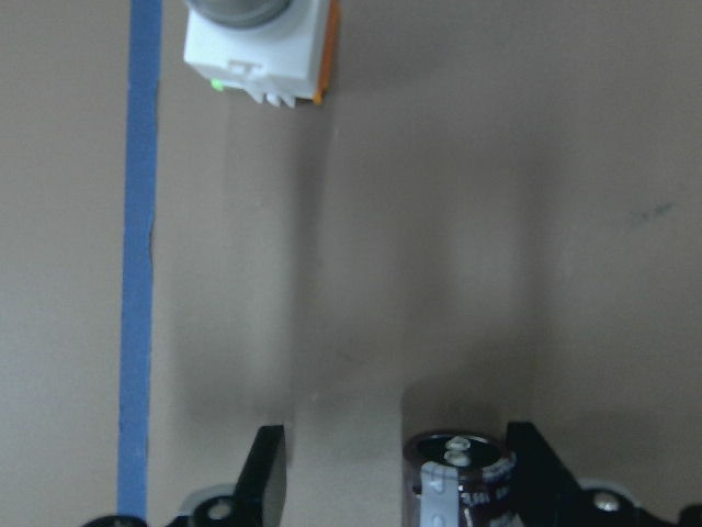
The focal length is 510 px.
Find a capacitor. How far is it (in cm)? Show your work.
Pixel: (459, 471)
Edges: (405, 478), (510, 478)
Apparent size = 510 - 405 = 105 px
True size: about 2.7 cm
Distance from the camera = focal length * true size / apparent size = 510 * 2.7 / 105 = 13.1 cm
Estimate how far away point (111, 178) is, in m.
0.157
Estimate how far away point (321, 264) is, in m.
0.153
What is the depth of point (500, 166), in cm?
14.8
